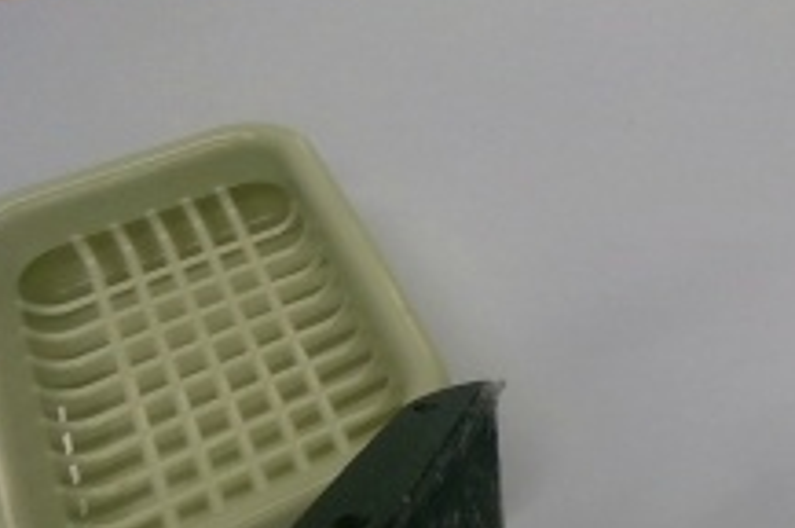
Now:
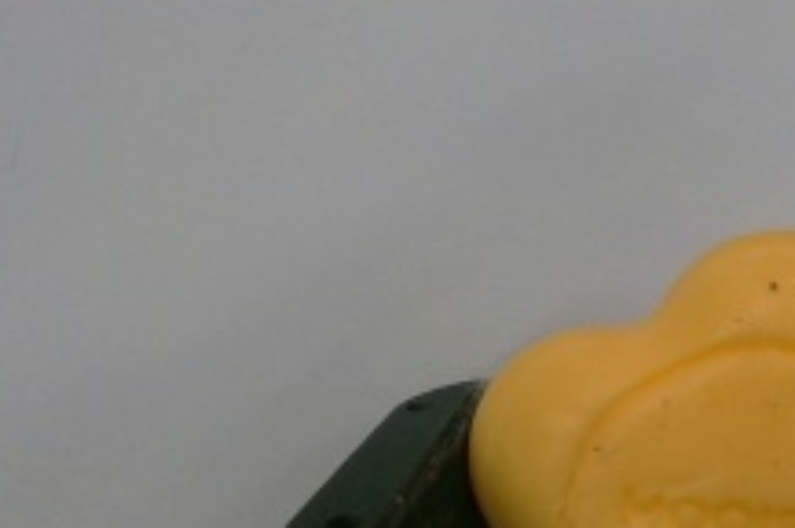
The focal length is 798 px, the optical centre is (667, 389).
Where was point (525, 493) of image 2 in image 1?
out of view
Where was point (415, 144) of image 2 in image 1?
out of view
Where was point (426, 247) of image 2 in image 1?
out of view
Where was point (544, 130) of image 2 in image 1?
out of view
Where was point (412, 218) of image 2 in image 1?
out of view
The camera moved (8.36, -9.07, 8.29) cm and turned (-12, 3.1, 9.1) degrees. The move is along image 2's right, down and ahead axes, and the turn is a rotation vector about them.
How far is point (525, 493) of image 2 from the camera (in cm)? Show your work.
Same point in image 1: out of view, so can't triangulate
Depth ≈ 7.5 cm
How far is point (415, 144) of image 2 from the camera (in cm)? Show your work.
Same point in image 1: out of view, so can't triangulate
Depth ≈ 15.5 cm
